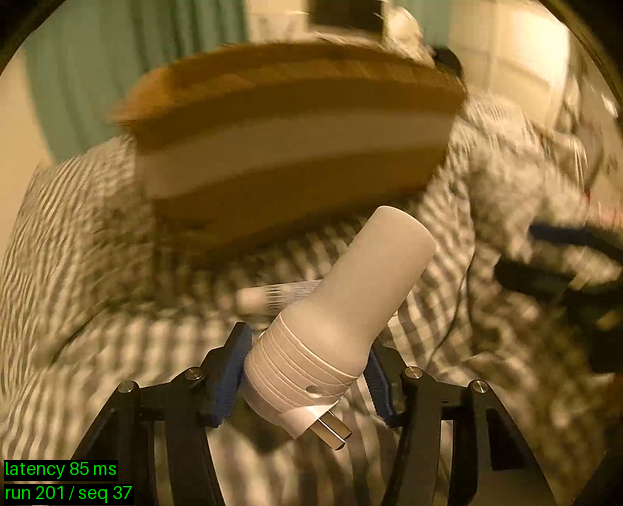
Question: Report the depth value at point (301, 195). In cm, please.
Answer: around 16.6 cm

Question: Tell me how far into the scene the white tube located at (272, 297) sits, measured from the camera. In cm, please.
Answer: around 17.2 cm

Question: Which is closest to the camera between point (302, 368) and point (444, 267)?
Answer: point (302, 368)

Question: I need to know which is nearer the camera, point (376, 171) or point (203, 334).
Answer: point (203, 334)

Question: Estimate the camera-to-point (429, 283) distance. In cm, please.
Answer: around 17.7 cm

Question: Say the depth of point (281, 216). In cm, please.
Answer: around 17.4 cm

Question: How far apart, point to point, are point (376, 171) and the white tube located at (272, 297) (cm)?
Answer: around 13.0 cm

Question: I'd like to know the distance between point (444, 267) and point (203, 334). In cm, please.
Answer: around 19.8 cm

